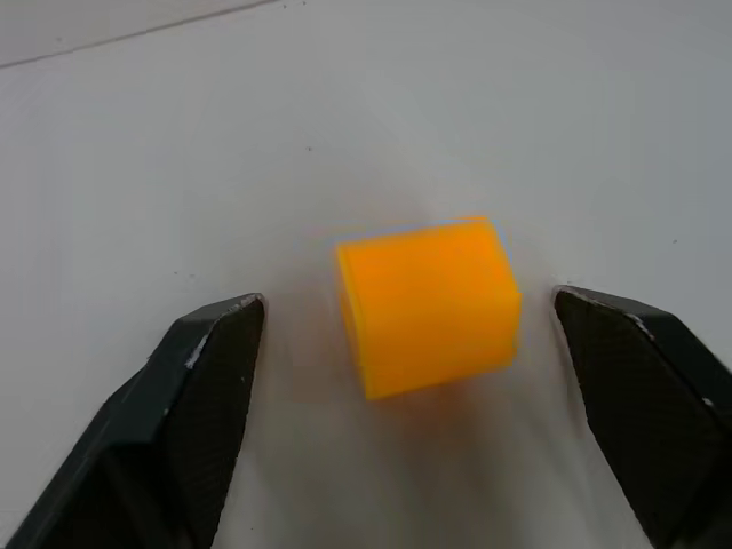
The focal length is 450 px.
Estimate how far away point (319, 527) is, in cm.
8.6
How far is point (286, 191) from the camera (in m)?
0.12
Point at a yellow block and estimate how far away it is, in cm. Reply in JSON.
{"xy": [430, 297], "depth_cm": 8.3}
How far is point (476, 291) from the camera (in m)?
0.08
